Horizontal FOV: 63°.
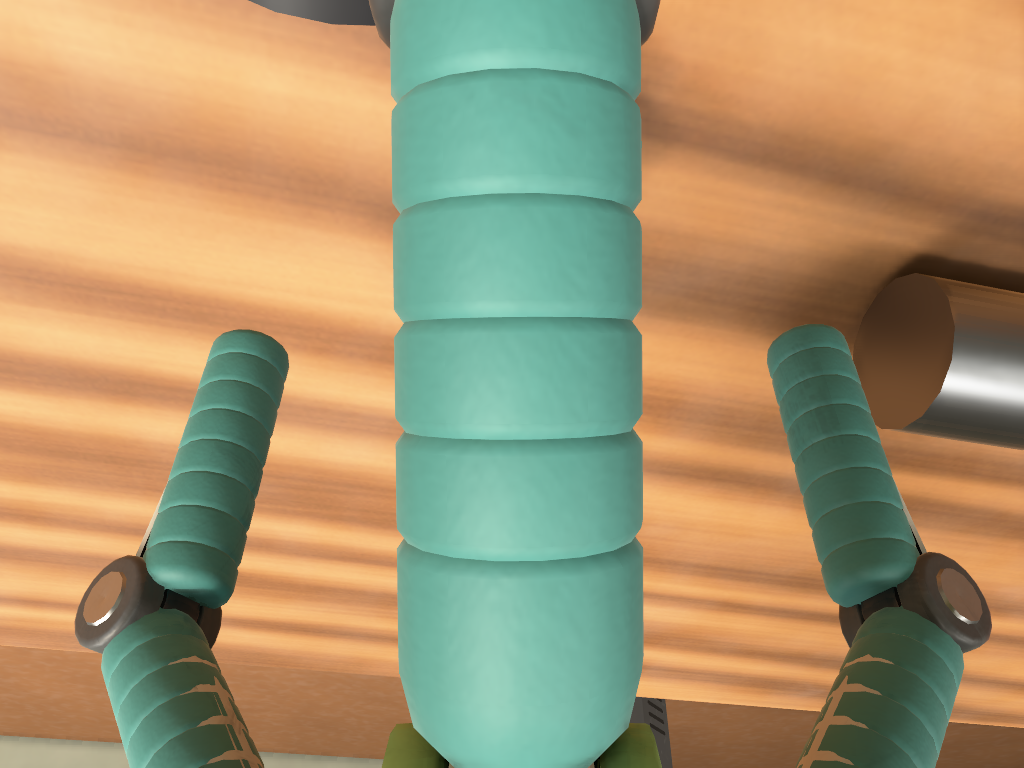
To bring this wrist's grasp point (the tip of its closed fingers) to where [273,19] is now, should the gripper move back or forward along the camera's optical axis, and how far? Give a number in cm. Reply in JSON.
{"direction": "forward", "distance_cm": 3.7}

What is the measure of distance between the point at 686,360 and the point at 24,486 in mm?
242

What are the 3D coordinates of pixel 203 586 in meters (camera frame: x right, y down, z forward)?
(-0.045, 0.029, 0.121)

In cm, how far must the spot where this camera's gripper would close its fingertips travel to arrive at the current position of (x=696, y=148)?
7.8

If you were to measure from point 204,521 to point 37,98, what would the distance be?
0.115m

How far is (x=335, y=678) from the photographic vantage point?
295.9 centimetres

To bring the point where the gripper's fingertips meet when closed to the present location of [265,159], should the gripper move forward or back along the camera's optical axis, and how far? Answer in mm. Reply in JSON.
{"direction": "forward", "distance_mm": 64}

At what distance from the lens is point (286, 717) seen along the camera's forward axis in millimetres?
3314

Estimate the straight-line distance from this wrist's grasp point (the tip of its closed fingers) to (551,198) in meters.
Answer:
0.091

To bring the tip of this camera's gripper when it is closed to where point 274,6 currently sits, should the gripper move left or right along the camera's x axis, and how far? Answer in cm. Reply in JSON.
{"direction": "left", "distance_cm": 3.1}

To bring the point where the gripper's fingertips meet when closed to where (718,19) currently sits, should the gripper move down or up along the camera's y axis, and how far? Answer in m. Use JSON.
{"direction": "up", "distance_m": 0.047}

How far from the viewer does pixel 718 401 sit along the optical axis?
26.7 centimetres

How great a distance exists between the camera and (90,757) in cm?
353.9

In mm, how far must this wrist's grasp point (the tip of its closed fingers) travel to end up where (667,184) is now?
81

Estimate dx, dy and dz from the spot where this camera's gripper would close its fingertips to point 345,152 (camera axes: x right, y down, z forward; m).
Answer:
(-0.040, -0.028, 0.062)

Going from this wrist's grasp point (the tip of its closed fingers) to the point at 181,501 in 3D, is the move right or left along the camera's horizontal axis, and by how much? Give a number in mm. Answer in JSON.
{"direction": "left", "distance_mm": 52}

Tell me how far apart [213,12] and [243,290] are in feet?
0.260

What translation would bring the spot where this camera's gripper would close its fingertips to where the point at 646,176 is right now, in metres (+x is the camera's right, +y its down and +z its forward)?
(0.030, -0.024, 0.067)

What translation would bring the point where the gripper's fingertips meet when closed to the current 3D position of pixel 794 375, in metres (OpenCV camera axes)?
(0.046, 0.024, 0.011)

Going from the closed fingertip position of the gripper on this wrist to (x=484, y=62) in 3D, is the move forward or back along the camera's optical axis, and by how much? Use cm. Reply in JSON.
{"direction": "back", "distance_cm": 9.0}
